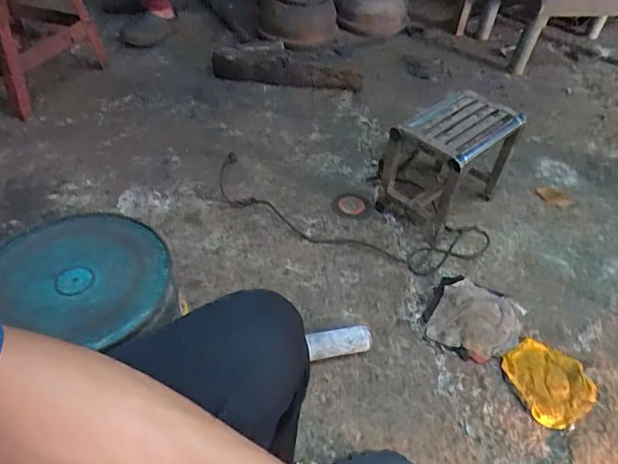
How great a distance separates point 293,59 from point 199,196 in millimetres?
738

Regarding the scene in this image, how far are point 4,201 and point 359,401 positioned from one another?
0.965 m

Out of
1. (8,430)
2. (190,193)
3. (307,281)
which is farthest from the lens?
(190,193)

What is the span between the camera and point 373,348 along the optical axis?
3.149ft

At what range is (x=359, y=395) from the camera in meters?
0.883

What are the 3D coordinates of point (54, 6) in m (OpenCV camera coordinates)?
(-0.821, -0.726, 1.524)

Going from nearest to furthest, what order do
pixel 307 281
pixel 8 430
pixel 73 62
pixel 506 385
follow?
pixel 8 430
pixel 506 385
pixel 307 281
pixel 73 62

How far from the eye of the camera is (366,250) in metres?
1.140

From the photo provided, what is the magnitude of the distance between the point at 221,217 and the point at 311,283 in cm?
28.2

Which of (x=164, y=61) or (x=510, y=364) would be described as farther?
(x=164, y=61)

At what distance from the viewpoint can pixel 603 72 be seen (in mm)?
2343

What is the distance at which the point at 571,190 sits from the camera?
4.649 feet

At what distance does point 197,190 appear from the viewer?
122.2 cm

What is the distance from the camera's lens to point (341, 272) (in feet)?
3.584

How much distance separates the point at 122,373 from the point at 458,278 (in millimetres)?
941

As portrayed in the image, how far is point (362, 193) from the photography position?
1.305 m

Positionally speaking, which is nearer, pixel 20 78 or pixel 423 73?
pixel 20 78

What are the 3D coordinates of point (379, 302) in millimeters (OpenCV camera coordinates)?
(155, 156, 1042)

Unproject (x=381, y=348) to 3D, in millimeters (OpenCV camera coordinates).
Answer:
(149, 240, 971)

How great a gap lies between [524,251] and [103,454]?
3.850 ft

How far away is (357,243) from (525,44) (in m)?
1.473

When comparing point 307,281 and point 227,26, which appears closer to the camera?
point 307,281

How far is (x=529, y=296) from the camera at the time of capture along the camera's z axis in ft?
3.650
